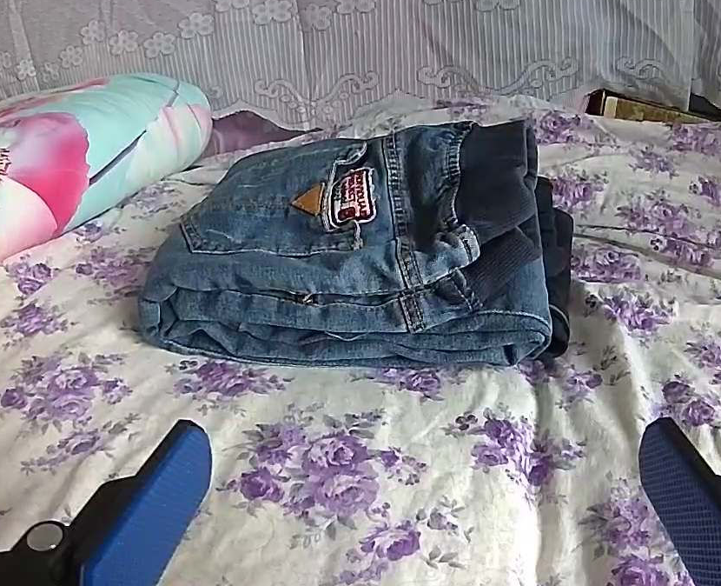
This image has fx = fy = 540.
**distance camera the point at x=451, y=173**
31 cm

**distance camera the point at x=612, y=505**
19 cm

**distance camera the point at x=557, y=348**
30 cm

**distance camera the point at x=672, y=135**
45 cm

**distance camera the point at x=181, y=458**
10 cm

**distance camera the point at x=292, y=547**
18 cm

